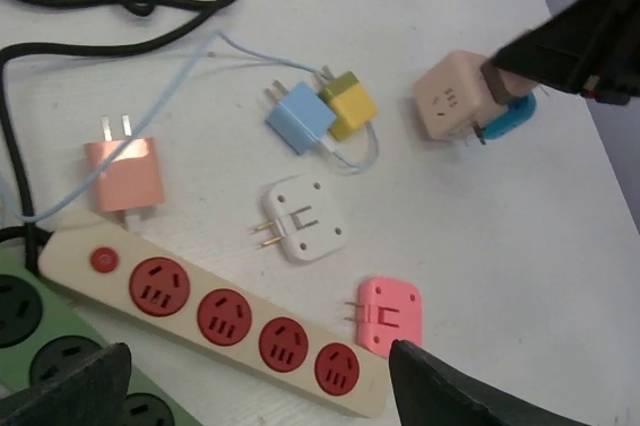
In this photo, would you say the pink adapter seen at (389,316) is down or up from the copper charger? down
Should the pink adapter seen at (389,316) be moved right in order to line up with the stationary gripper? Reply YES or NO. NO.
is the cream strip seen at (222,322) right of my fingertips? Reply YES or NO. NO.
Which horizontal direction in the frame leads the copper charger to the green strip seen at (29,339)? left
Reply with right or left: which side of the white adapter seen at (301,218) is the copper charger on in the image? left
